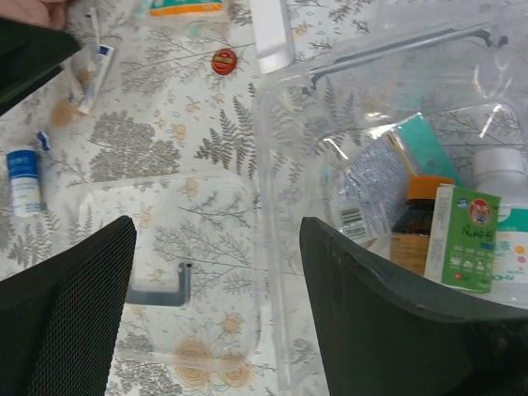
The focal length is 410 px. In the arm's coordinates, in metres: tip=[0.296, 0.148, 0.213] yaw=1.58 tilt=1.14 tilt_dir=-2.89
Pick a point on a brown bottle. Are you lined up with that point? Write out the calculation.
Brown bottle: pixel (414, 222)
Spot straight below the gripper: (336, 243)
Error right in the image ~ 0.060 m
Error up in the image ~ 0.010 m
Image right, in the arm's axes = (cos(yaw), sin(yaw)) = (cos(1.58), sin(1.58)) = (-0.009, 1.000)
Image up, in the arm's axes = (-sin(yaw), cos(yaw)) = (-1.000, -0.009)
Move = error right * image right + error up * image up = 0.060 * (-0.009, 1.000) + 0.010 * (-1.000, -0.009) = (-0.011, 0.060) m
New position = tip + move = (0.296, 0.148) + (-0.011, 0.060) = (0.285, 0.208) m
Distance to move = sqrt((-0.011)**2 + 0.060**2) = 0.061 m
Lined up (within 0.02 m)? 0.061 >= 0.02, so no
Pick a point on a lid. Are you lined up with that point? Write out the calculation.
Lid: pixel (167, 227)
Spot straight below the gripper: (336, 243)
Error right in the image ~ -0.165 m
Error up in the image ~ 0.020 m
Image right, in the arm's axes = (cos(yaw), sin(yaw)) = (cos(1.58), sin(1.58)) = (-0.009, 1.000)
Image up, in the arm's axes = (-sin(yaw), cos(yaw)) = (-1.000, -0.009)
Move = error right * image right + error up * image up = -0.165 * (-0.009, 1.000) + 0.020 * (-1.000, -0.009) = (-0.019, -0.165) m
New position = tip + move = (0.296, 0.148) + (-0.019, -0.165) = (0.277, -0.017) m
Distance to move = sqrt((-0.019)**2 + (-0.165)**2) = 0.166 m
Lined up (within 0.02 m)? 0.166 >= 0.02, so no
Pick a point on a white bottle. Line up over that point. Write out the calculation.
White bottle: pixel (517, 231)
Spot straight below the gripper: (336, 243)
Error right in the image ~ 0.115 m
Error up in the image ~ 0.003 m
Image right, in the arm's axes = (cos(yaw), sin(yaw)) = (cos(1.58), sin(1.58)) = (-0.009, 1.000)
Image up, in the arm's axes = (-sin(yaw), cos(yaw)) = (-1.000, -0.009)
Move = error right * image right + error up * image up = 0.115 * (-0.009, 1.000) + 0.003 * (-1.000, -0.009) = (-0.004, 0.115) m
New position = tip + move = (0.296, 0.148) + (-0.004, 0.115) = (0.292, 0.263) m
Distance to move = sqrt((-0.004)**2 + 0.115**2) = 0.115 m
Lined up before the move (within 0.02 m)? 0.115 >= 0.02, so no
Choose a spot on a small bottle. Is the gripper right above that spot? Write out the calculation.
Small bottle: pixel (24, 181)
Spot straight below the gripper: (336, 243)
Error right in the image ~ -0.343 m
Error up in the image ~ 0.077 m
Image right, in the arm's axes = (cos(yaw), sin(yaw)) = (cos(1.58), sin(1.58)) = (-0.009, 1.000)
Image up, in the arm's axes = (-sin(yaw), cos(yaw)) = (-1.000, -0.009)
Move = error right * image right + error up * image up = -0.343 * (-0.009, 1.000) + 0.077 * (-1.000, -0.009) = (-0.074, -0.344) m
New position = tip + move = (0.296, 0.148) + (-0.074, -0.344) = (0.222, -0.196) m
Distance to move = sqrt((-0.074)**2 + (-0.344)**2) = 0.352 m
Lined up (within 0.02 m)? 0.352 >= 0.02, so no
